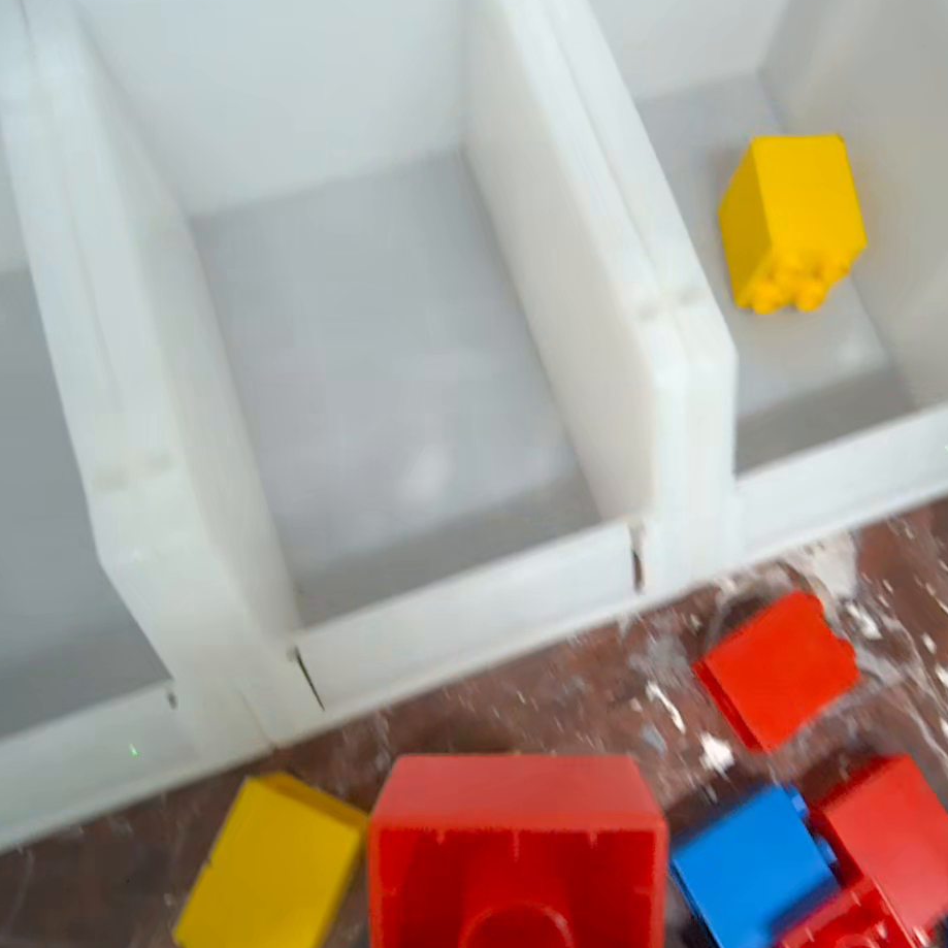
Prompt: When painting this scene from back to front, would the red lego at (520, 847) be painted before the blue lego at (754, 877)?
Response: No

Prompt: If I drag the red lego at (520, 847) straight away from the yellow lego at (259, 912), which way does it move in the image, right or left?
Response: Right

Prompt: Would a hand coming straight in from the left edge of the frame pass the red lego at (520, 847)'s horizontal position before reaching the blue lego at (754, 877)'s?
Response: Yes

Prompt: If the blue lego at (754, 877) tows the yellow lego at (259, 912) behind it, which way is the pair heading in the image, right or left?
Response: Right

Prompt: First claim: the red lego at (520, 847) is nearer the camera than the yellow lego at (259, 912). Second claim: the yellow lego at (259, 912) is nearer the camera than the red lego at (520, 847). Which is false, the first claim or the second claim?
Response: The second claim

